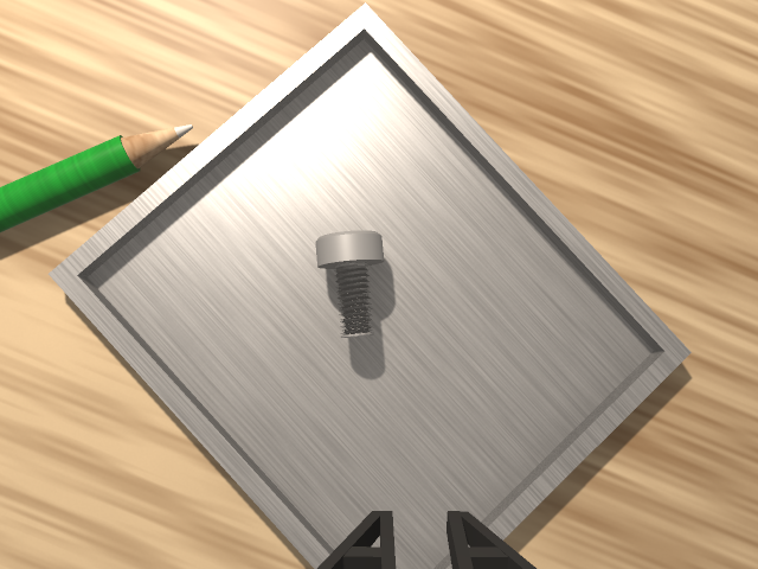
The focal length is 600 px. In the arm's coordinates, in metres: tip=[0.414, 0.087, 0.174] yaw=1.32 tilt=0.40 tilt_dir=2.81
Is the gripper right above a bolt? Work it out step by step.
Bolt: at (352, 273)
Where the gripper would land: (384, 430)
Error right in the picture ≈ -0.012 m
Error up in the picture ≈ 0.054 m
Picture right, in the arm's axes = (cos(yaw), sin(yaw)) = (cos(1.32), sin(1.32)) = (0.248, 0.969)
Picture up, in the arm's axes = (-sin(yaw), cos(yaw)) = (-0.969, 0.248)
Move = error right × picture right + error up × picture up = -0.012 × (0.248, 0.969) + 0.054 × (-0.969, 0.248) = (-0.055, 0.002) m
New position = tip + move = (0.414, 0.087) + (-0.055, 0.002) = (0.359, 0.089) m
Distance to move = √((-0.055)² + 0.002²) = 0.055 m
Lined up (within 0.02 m)? 0.055 ≥ 0.02, so no
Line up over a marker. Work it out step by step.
Marker: at (81, 174)
Where the gripper would land: (384, 430)
Error right in the picture ≈ -0.105 m
Error up in the picture ≈ 0.086 m
Picture right, in the arm's axes = (cos(yaw), sin(yaw)) = (cos(1.32), sin(1.32)) = (0.248, 0.969)
Picture up, in the arm's axes = (-sin(yaw), cos(yaw)) = (-0.969, 0.248)
Move = error right × picture right + error up × picture up = -0.105 × (0.248, 0.969) + 0.086 × (-0.969, 0.248) = (-0.109, -0.080) m
New position = tip + move = (0.414, 0.087) + (-0.109, -0.080) = (0.305, 0.007) m
Distance to move = √((-0.109)² + (-0.080)²) = 0.135 m
Lined up already (within 0.02 m)? 0.135 ≥ 0.02, so no
